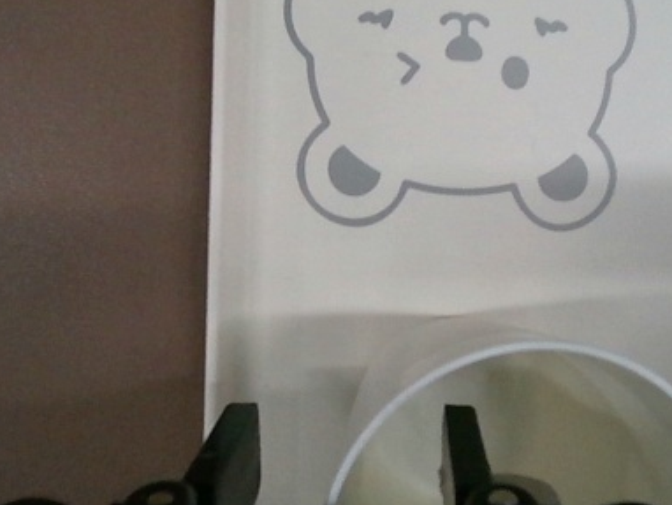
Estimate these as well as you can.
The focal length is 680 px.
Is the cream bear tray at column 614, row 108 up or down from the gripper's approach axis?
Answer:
You'd move up.
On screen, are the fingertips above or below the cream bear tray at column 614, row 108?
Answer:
The fingertips appear below the cream bear tray at column 614, row 108 in the frame.
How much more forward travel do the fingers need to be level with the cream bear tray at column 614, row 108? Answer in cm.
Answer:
4.8 centimeters from the fingertips.
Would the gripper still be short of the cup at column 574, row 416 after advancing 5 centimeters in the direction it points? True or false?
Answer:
False.
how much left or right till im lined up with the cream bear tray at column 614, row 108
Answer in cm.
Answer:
From here, 7.7 centimeters to the right.
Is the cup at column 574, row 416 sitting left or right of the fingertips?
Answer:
Right, as far as I can tell.
